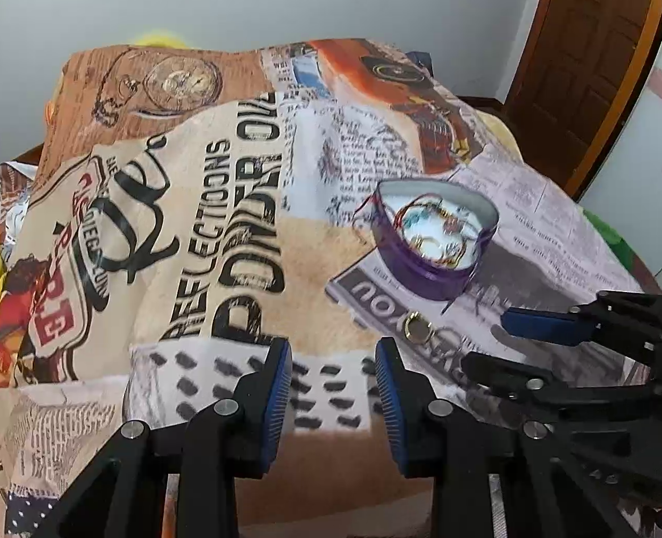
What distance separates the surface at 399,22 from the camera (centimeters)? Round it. around 117 centimeters
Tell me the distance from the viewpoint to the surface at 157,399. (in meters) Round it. around 0.11 meters
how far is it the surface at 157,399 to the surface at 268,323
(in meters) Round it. around 0.07 meters
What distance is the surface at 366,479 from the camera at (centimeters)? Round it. around 11 centimeters
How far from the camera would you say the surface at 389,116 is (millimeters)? around 343 millimeters
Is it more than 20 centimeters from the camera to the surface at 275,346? no
